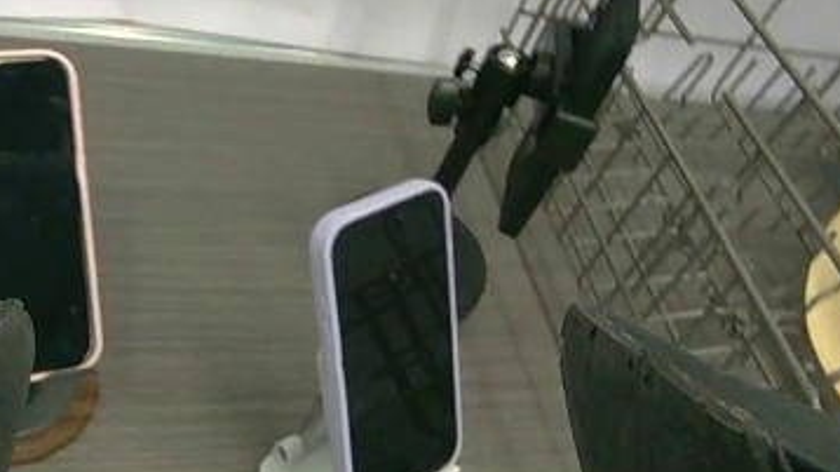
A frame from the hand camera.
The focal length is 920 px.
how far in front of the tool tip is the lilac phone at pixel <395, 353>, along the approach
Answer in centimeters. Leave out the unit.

13.1

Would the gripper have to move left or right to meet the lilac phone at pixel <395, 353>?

right

